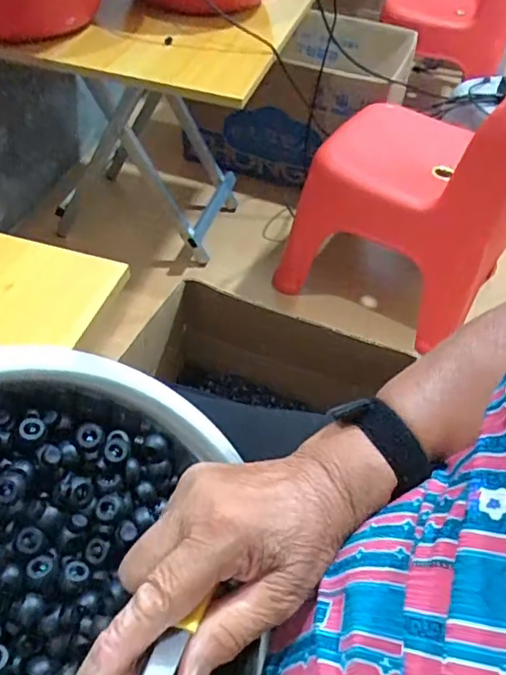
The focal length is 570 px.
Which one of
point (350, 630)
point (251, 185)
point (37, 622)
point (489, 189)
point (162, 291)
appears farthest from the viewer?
point (251, 185)

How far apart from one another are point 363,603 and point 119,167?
1362 mm

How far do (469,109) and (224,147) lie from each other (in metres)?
0.573

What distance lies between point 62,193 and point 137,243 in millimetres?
191

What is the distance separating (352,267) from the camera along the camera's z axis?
45.91 inches

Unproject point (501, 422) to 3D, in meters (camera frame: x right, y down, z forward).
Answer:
(0.100, 0.034, 0.227)

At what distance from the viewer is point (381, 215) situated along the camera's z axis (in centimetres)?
100.6

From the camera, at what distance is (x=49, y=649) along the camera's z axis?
0.323 m

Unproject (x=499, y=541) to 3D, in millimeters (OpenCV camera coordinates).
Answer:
(85, 71, 196)

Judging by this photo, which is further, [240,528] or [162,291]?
[162,291]

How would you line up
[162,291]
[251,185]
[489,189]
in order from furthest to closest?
[251,185] → [162,291] → [489,189]

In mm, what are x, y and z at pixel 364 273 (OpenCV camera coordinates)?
(235, -136, 1183)

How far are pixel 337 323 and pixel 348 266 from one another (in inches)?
6.05

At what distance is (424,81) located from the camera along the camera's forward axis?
2.005 meters

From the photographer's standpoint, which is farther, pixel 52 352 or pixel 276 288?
pixel 276 288

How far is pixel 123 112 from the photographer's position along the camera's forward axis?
103.7cm

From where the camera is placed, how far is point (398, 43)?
152.3cm

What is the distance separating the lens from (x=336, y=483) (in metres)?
0.294

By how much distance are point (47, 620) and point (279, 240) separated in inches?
43.57

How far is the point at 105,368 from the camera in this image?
14.37 inches

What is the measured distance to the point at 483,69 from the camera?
2201 millimetres

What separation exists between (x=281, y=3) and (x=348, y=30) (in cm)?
52.3

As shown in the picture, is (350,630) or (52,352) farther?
(52,352)
